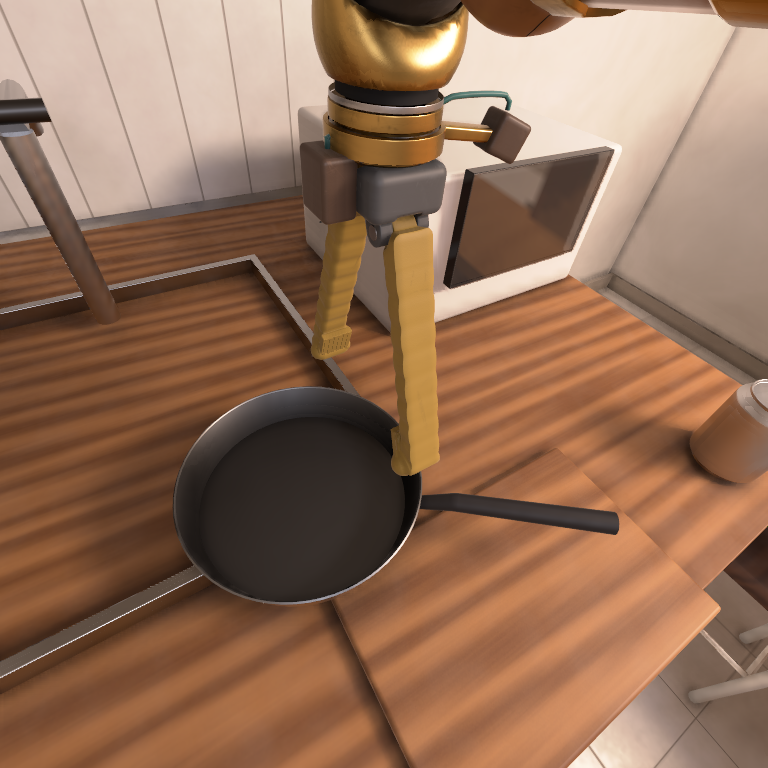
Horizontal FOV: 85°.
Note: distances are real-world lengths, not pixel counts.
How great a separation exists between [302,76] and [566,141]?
63.0cm

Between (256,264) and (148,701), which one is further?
(256,264)

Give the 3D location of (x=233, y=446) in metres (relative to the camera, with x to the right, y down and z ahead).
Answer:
(-0.188, 0.078, 0.522)

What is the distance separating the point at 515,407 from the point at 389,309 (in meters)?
0.431

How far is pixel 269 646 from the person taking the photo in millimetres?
407

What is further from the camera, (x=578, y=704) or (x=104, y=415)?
(x=104, y=415)

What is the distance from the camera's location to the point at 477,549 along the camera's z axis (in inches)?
18.62

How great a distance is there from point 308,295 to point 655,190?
7.574 feet

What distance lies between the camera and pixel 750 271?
2.005 meters

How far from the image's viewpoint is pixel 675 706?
1.143 meters

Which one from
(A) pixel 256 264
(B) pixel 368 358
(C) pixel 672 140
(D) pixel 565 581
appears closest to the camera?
(D) pixel 565 581

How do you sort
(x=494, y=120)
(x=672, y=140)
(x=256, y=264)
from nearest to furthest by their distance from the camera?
(x=494, y=120)
(x=256, y=264)
(x=672, y=140)

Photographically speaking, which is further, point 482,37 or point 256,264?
point 482,37

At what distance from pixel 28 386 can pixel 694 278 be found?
275.9 cm

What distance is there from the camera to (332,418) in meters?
0.563

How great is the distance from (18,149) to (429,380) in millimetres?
562

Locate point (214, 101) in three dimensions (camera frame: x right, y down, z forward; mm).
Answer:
(-368, -614, 907)

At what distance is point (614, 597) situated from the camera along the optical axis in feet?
1.467

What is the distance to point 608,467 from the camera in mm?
582

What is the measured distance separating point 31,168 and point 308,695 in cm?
66.2

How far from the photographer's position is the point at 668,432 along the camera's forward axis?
635 millimetres

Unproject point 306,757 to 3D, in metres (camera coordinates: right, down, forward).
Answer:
(-0.066, 0.316, 0.354)

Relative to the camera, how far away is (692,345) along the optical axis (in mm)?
2280
